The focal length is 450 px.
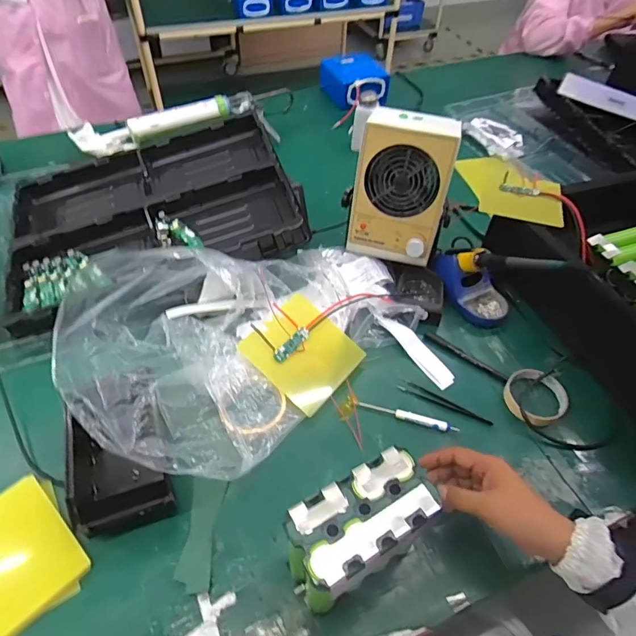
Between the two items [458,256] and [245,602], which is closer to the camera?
[245,602]

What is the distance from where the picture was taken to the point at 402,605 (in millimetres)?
471

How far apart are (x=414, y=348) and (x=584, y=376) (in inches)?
10.01

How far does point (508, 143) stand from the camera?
3.342ft

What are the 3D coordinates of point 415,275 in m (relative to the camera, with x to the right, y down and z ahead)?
(0.168, -0.073, 0.771)

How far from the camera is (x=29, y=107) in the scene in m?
1.382

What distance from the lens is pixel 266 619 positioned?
45.7cm

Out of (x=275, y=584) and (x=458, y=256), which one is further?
(x=458, y=256)

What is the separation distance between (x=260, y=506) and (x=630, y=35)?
1.688m

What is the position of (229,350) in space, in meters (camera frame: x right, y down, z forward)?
(-0.120, 0.044, 0.610)

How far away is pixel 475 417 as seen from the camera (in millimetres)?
614

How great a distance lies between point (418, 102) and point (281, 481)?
3.259 feet

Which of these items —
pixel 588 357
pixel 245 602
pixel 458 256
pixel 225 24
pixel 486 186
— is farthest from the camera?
pixel 225 24

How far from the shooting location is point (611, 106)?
105.3cm

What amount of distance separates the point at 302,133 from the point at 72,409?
85.6 cm

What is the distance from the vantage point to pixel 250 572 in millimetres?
488

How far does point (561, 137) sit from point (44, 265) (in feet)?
3.490

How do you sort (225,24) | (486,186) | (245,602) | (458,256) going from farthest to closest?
1. (225,24)
2. (486,186)
3. (458,256)
4. (245,602)

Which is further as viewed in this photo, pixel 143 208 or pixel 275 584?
pixel 143 208

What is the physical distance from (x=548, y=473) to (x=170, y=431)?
46.9 cm

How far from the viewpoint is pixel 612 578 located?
402mm

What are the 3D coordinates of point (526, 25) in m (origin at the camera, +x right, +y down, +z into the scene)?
(0.591, -0.830, 1.276)

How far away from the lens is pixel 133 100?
1.520 meters
